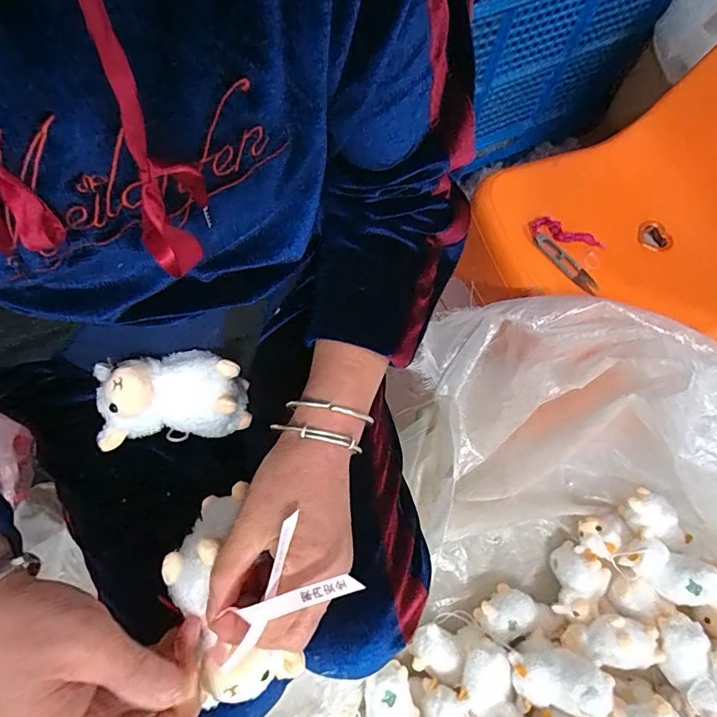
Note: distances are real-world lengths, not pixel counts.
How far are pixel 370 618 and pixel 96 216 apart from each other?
0.309 meters

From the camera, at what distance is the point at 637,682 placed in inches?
25.41

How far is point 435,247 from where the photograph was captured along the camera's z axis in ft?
1.194

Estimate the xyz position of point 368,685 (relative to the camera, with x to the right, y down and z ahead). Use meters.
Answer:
(0.013, 0.445, 0.623)

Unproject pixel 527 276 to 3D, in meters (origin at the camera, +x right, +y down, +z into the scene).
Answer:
(0.208, -0.101, 0.564)

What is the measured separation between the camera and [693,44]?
0.675 meters

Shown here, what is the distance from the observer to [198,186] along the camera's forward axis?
242mm

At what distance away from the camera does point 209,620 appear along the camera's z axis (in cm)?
27.3

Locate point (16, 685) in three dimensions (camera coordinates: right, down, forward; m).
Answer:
(-0.164, 0.157, 0.220)

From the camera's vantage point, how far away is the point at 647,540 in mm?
680

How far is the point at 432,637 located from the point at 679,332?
536mm

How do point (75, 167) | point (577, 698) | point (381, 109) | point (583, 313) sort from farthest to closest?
point (577, 698) → point (583, 313) → point (381, 109) → point (75, 167)

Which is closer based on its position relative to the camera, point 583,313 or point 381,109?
point 381,109

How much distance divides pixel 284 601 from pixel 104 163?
246mm

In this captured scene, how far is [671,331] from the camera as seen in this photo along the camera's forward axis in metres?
0.469

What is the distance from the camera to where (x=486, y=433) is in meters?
0.635

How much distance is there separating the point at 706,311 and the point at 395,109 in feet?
1.774

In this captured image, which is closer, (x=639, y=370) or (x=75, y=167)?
(x=75, y=167)

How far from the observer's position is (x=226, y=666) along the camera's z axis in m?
0.254

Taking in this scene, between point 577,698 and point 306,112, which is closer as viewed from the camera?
point 306,112

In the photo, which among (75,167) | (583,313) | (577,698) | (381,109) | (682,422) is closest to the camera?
(75,167)

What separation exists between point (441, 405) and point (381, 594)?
1.027 ft

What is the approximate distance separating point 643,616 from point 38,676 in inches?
29.16
